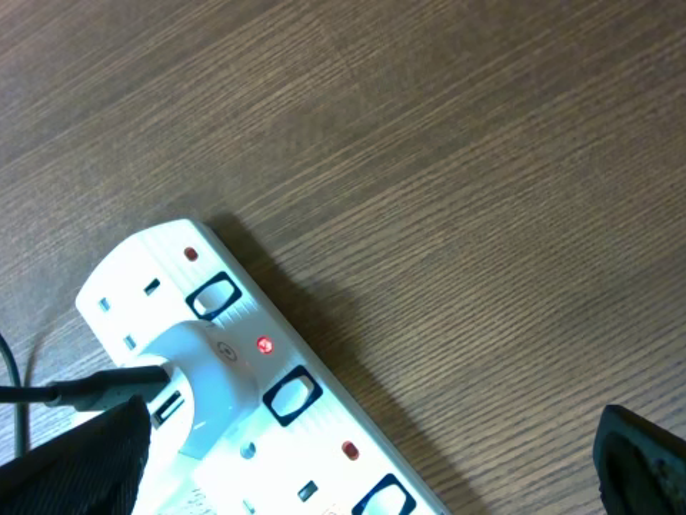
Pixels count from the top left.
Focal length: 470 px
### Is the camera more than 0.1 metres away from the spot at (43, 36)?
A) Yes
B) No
A) Yes

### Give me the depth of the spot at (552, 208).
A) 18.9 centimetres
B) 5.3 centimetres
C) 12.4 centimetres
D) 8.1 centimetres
A) 18.9 centimetres

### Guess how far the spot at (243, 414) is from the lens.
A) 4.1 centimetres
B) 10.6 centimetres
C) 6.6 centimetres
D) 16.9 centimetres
D) 16.9 centimetres

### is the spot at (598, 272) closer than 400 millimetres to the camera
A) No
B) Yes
B) Yes

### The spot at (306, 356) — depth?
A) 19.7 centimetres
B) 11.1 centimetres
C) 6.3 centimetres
A) 19.7 centimetres

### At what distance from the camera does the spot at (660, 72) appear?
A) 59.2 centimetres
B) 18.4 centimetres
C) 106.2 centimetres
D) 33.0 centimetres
B) 18.4 centimetres

